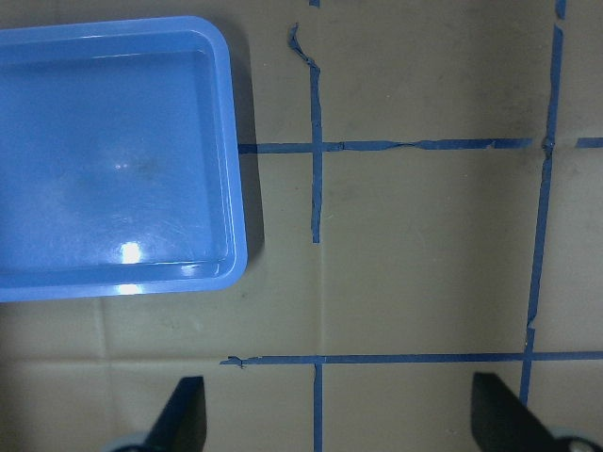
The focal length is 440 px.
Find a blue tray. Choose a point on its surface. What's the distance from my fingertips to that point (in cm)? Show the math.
Where the fingertips would meet: at (335, 383), depth ≈ 16.0 cm
Blue tray: at (120, 179), depth ≈ 46.2 cm
Ahead = object depth - fingertip depth = 46.2 - 16.0 = 30.2 cm
Right of the fingertips ≈ -20.5 cm
Down from the fingertips ≈ -10.7 cm
Distance = √(ahead² + right² + down²) = √(30.2² + (-20.5)² + (-10.7)²) = 38.0 cm
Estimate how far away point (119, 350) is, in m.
0.51
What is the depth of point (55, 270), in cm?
48.5
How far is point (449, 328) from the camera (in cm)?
49.2
